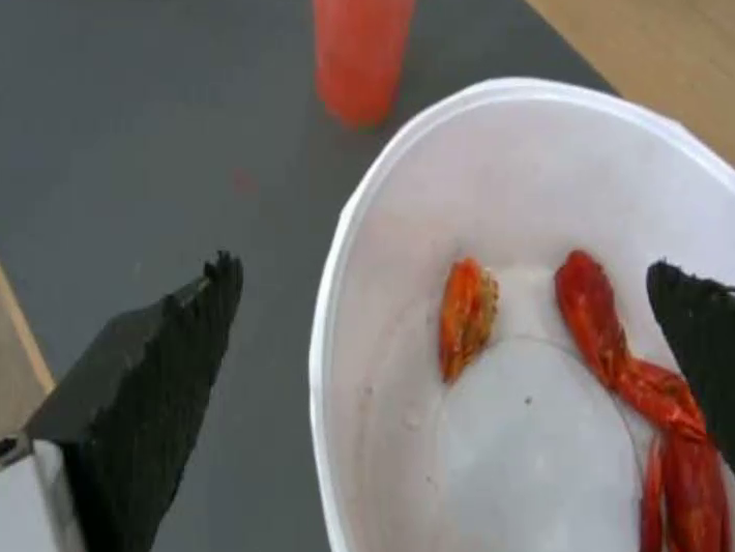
> What distance is the bowl at (533, 174) from the camera at? Give it in centimetres. Number only.
26.9
> What is the distance between the point at (17, 230) and the point at (207, 139), measured point to point? Give it in centimetres. Number only.
10.7
> How far would I have to move to get from the point at (593, 457) to the point at (28, 234) in a straight line? Give it in centimetres. Number only.
31.9
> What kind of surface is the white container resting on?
A flat dark grey surface
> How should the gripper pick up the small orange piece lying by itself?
Gently, with a light pinch
> What's the distance between the point at (230, 235) and the bowl at (533, 174)? Give it in centimetres. Number only.
17.3
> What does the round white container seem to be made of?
Plastic, by the look of it
